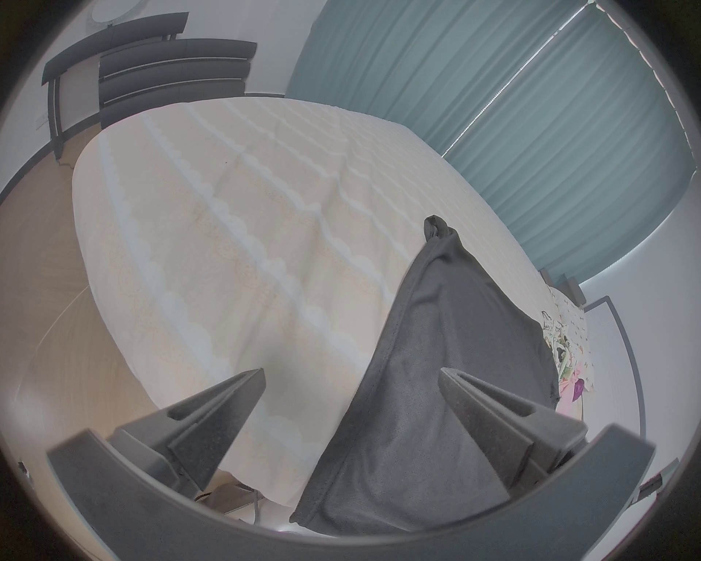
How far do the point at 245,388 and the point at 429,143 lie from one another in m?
1.734

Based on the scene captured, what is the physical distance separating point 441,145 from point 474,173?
331 millimetres

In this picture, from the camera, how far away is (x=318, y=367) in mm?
126

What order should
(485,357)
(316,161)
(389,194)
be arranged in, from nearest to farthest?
1. (485,357)
2. (316,161)
3. (389,194)

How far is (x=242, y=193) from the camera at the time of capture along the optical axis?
6.52 inches

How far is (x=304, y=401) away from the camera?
0.365 ft

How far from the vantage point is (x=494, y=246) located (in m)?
0.526

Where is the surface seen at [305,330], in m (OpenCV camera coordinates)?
(-0.032, 0.037, 0.135)

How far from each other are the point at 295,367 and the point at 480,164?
1695mm

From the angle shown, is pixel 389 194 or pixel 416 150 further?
pixel 416 150

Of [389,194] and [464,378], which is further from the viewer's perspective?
[389,194]

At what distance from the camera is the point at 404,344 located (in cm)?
16.7

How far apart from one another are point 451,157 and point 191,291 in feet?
5.580

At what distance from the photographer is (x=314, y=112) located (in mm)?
389

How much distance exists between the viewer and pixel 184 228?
12.2 centimetres

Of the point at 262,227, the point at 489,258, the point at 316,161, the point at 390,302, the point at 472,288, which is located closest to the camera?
the point at 262,227

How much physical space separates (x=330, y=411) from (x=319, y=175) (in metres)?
0.266

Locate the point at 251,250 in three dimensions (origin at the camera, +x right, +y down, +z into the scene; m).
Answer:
(-0.080, -0.025, 0.143)

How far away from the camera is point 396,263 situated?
0.223 m

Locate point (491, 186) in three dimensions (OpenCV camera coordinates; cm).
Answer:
(109.7, -71.8, 115.0)

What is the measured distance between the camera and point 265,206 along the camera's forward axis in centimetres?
17.1

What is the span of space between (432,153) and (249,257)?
1.127 meters

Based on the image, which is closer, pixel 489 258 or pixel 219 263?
pixel 219 263
